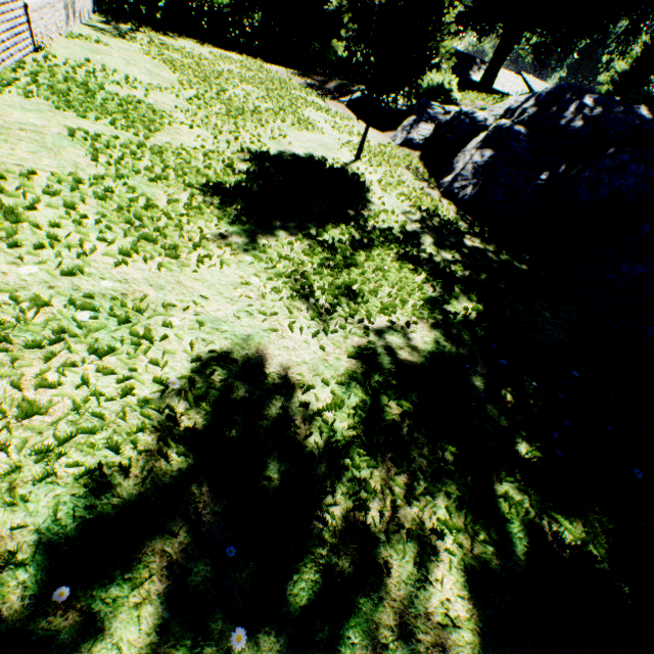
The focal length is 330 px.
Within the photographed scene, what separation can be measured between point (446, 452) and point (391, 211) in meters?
5.00

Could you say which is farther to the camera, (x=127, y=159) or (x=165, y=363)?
(x=127, y=159)

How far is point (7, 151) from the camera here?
3.81 meters

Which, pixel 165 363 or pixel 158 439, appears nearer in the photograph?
pixel 158 439

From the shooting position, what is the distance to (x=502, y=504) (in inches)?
100

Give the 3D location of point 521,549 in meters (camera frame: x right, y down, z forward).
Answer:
(1.39, 1.59, 2.34)

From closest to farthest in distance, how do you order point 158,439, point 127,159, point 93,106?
point 158,439
point 127,159
point 93,106

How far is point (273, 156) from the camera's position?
6.80m

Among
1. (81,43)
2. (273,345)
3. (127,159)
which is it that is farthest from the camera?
(81,43)

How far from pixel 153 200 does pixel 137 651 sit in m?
4.00

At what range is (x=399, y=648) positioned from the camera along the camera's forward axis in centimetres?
175

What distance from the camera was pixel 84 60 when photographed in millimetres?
7625

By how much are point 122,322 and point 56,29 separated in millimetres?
10793

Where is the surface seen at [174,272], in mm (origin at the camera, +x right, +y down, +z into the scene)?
(-1505, -538, 3221)

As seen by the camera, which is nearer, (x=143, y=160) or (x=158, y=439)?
(x=158, y=439)

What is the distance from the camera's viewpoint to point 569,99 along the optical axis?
8570 mm

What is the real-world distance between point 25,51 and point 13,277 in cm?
757

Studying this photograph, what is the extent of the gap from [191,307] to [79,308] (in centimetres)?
83

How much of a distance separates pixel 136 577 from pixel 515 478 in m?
2.75

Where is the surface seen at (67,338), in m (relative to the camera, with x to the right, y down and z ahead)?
(-1.77, 0.08, 2.23)

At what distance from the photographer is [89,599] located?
1.47m

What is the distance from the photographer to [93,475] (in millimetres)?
1778

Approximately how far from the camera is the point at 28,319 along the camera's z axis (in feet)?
7.25
